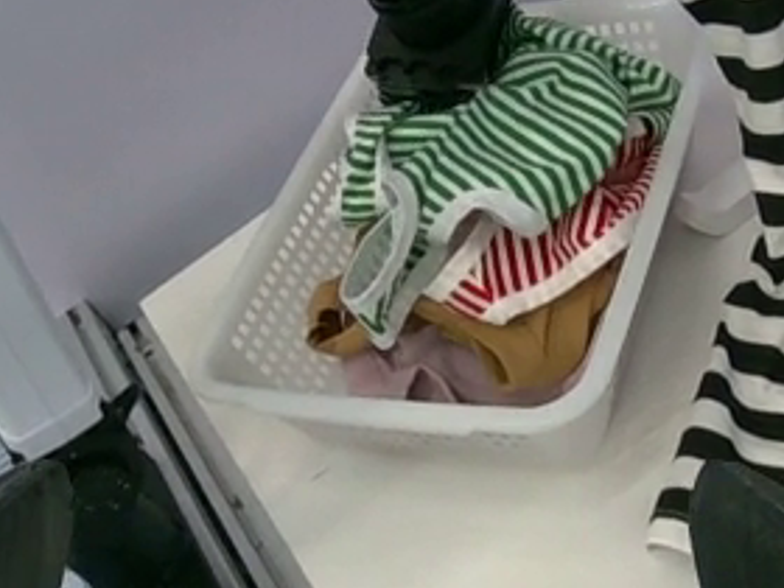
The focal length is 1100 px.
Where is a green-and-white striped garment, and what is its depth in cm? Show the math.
Location: (533, 141)
Edge pixels: (360, 240), (618, 48)
Apparent size = sqrt((618 - 360)^2 + (240 - 48)^2) = 322 px
Actual size: about 18.5 cm
Distance = focal length * actual size / apparent size = 1100 * 18.5 / 322 = 63.2 cm
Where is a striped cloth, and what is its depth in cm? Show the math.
Location: (502, 275)
Edge pixels: (446, 305), (651, 183)
Apparent size = sqrt((651 - 446)^2 + (305 - 183)^2) = 239 px
Actual size: about 13.1 cm
Distance = focal length * actual size / apparent size = 1100 * 13.1 / 239 = 60.3 cm
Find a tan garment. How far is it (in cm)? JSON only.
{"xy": [539, 351], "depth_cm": 61.3}
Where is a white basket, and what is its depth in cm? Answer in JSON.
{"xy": [259, 365], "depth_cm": 69.9}
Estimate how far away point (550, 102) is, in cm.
60.7
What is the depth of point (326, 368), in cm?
72.8
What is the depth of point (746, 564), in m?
0.128
